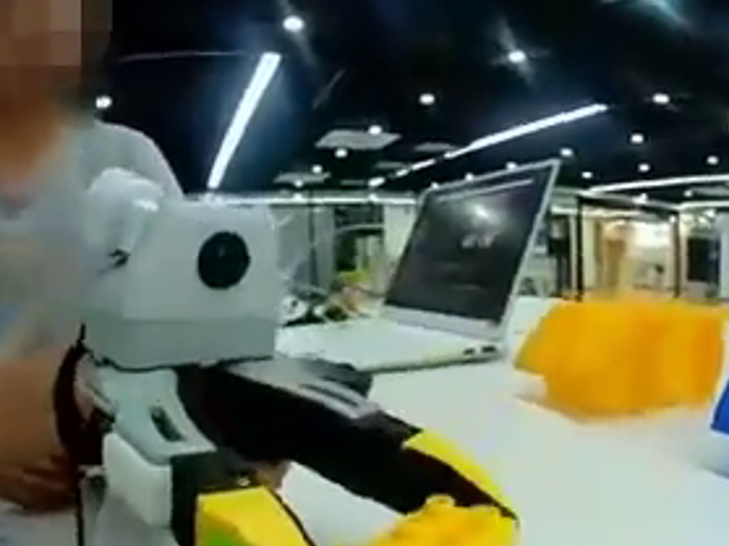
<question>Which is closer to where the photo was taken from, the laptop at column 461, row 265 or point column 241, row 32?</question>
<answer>laptop at column 461, row 265</answer>
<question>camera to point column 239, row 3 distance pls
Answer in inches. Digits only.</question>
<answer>137</answer>
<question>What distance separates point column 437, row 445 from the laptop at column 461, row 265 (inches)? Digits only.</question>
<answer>23</answer>
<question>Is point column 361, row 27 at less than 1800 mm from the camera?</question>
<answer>No</answer>
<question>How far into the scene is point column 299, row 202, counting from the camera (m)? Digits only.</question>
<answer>5.71</answer>
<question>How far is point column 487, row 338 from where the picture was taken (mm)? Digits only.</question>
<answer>631</answer>
